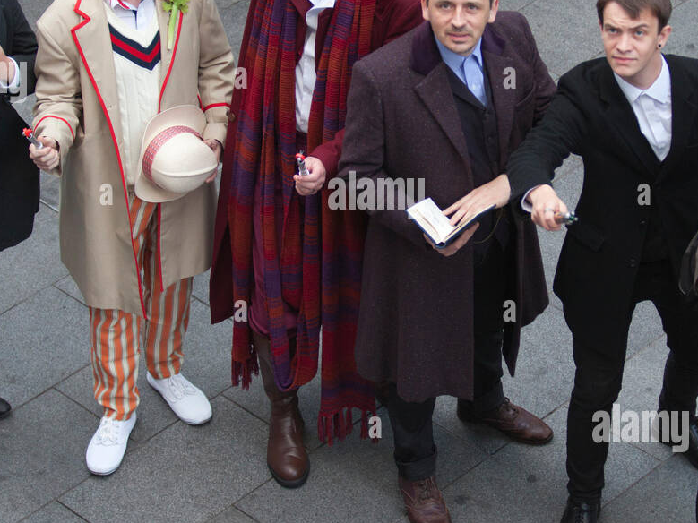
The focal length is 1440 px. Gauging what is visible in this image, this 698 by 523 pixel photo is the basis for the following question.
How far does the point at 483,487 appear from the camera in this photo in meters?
5.26

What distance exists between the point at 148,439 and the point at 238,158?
4.21ft

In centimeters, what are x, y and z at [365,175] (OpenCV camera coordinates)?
(5, -27, 441)

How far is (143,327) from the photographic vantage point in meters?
5.53

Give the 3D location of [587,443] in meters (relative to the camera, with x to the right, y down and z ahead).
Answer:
(0.80, 0.61, 4.82)

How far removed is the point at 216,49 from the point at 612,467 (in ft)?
6.84

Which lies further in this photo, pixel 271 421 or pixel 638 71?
pixel 271 421

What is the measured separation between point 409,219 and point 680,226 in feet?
2.78

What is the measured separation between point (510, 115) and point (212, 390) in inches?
75.8

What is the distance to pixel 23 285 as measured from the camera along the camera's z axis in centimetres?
622

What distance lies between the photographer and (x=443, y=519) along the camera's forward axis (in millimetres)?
5046

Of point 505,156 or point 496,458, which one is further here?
point 496,458

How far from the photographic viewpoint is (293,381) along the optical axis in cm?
519

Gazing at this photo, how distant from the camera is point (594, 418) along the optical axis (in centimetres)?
476

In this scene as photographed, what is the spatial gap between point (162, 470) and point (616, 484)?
167 cm

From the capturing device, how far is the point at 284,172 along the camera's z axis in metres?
4.81

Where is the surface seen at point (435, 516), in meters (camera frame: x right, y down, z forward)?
(0.30, 0.89, 5.05)

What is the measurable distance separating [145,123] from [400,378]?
4.00 feet

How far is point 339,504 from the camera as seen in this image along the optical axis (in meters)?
5.22

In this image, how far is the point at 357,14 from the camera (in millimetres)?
4566
